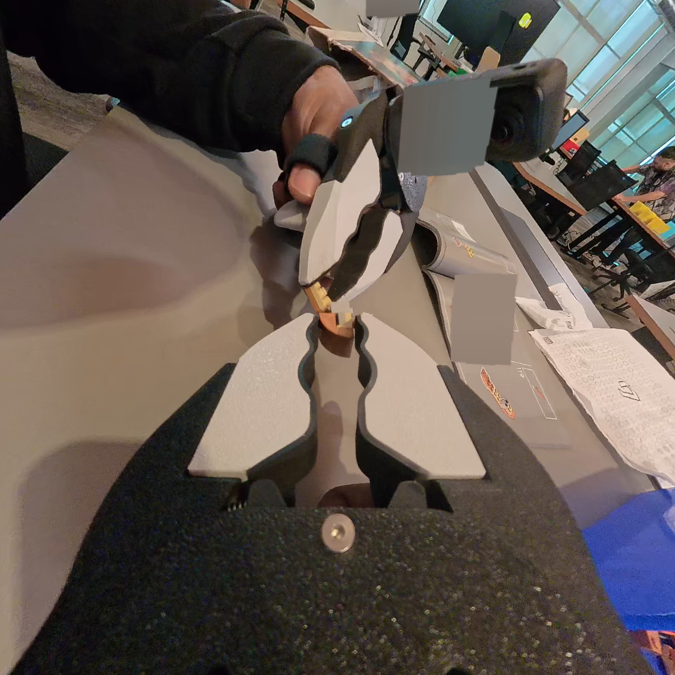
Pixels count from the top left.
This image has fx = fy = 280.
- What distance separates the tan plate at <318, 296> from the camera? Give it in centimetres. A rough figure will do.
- 15cm
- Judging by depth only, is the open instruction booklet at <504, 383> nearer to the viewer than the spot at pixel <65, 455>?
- no
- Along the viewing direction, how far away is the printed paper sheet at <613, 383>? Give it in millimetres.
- 331mm
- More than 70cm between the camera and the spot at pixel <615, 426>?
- no
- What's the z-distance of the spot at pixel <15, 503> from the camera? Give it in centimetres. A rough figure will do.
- 10cm
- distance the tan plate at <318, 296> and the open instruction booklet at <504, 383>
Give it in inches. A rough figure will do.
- 9in
